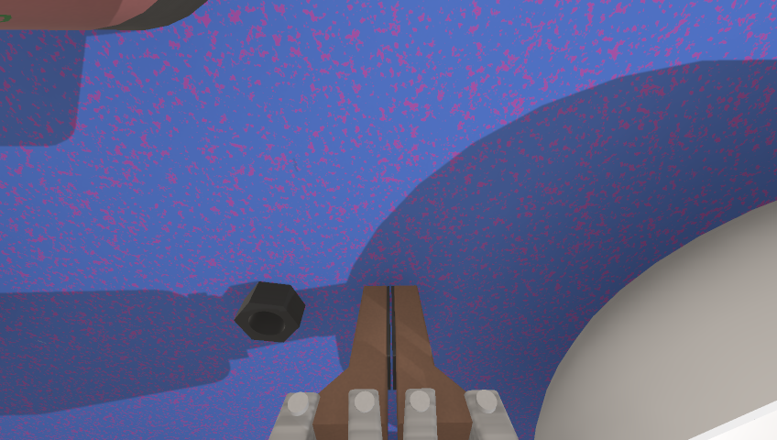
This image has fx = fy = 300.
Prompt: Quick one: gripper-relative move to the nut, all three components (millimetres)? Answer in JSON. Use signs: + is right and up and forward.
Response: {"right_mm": -45, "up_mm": -8, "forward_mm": -2}

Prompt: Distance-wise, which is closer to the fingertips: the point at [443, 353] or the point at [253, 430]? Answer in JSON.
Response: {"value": "point at [443, 353]"}

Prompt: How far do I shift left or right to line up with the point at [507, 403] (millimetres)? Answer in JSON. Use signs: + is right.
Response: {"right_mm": 60}

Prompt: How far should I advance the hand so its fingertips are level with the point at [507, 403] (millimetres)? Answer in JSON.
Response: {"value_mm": 7}

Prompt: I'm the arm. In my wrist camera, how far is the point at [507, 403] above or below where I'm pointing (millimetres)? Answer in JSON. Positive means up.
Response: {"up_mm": -79}

